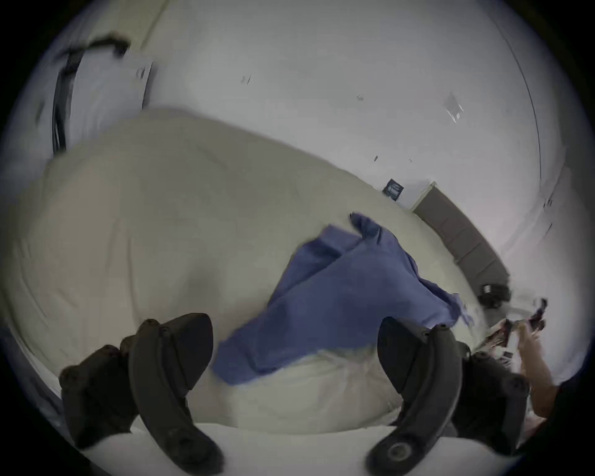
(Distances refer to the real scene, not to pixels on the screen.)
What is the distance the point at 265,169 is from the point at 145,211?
1.322ft

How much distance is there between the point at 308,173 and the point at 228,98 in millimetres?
685

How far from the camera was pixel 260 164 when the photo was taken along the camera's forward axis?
57.1 centimetres

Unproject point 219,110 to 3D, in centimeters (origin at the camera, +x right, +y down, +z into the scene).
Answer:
(-46.1, -75.1, 78.5)

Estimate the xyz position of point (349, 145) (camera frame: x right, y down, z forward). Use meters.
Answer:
(0.335, -0.609, 1.009)

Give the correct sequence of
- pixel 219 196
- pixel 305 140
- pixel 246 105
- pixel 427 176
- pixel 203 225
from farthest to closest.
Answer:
pixel 427 176 → pixel 305 140 → pixel 246 105 → pixel 219 196 → pixel 203 225

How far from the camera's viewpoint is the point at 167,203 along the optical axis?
269 mm

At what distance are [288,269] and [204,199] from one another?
221 mm

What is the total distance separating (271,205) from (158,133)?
1.669 feet

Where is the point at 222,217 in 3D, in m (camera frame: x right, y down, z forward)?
(-0.146, -0.041, 0.317)

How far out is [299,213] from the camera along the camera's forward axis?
0.460m

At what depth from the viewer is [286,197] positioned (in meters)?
0.483

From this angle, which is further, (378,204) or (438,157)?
(438,157)

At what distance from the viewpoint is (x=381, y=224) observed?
2.360ft

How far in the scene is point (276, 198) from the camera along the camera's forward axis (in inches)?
17.94

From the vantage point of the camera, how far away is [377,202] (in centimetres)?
94.9

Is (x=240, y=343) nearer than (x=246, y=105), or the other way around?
(x=240, y=343)

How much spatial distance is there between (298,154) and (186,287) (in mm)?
917

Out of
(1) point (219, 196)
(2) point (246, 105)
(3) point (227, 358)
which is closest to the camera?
(3) point (227, 358)

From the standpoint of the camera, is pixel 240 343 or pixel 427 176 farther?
pixel 427 176

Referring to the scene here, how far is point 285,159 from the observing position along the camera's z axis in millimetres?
738

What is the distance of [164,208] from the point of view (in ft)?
0.849

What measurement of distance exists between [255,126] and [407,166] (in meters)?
1.129
